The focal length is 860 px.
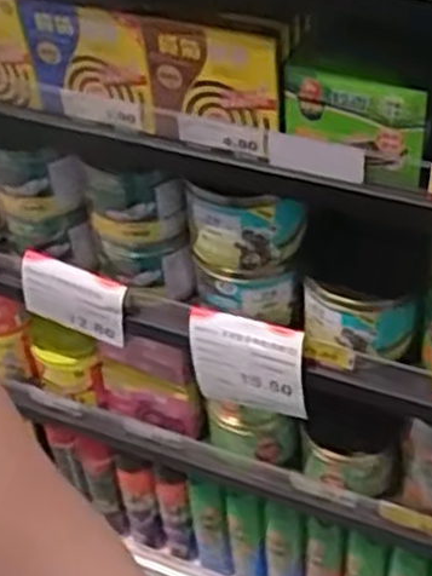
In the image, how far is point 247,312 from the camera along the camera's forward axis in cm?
104.1

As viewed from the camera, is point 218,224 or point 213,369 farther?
point 213,369

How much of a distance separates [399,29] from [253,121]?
188 mm

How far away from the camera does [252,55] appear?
0.777m

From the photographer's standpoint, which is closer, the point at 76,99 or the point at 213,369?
the point at 76,99

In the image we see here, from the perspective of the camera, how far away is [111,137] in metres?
0.935

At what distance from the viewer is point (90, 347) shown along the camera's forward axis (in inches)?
51.81

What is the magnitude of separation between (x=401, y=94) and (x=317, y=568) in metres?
0.925

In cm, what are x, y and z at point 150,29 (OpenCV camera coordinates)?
(-6.3, -24.8, 81.6)

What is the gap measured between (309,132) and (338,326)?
0.267m

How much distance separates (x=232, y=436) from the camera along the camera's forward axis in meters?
1.255

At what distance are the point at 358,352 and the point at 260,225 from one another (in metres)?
0.191

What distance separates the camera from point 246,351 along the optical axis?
41.31 inches

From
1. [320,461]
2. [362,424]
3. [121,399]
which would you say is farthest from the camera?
[121,399]

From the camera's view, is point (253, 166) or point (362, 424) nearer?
point (253, 166)

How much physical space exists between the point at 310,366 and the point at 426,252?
234 mm

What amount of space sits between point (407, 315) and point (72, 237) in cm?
45.7

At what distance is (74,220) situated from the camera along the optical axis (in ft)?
3.664

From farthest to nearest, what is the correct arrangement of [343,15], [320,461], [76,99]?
[320,461], [76,99], [343,15]

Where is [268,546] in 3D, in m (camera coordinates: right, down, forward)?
(0.087, 0.420, 1.449)

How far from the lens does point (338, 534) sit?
1.318 m

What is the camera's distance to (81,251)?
115.6 cm

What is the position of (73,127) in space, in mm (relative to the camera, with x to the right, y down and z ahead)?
(-158, -178, 954)
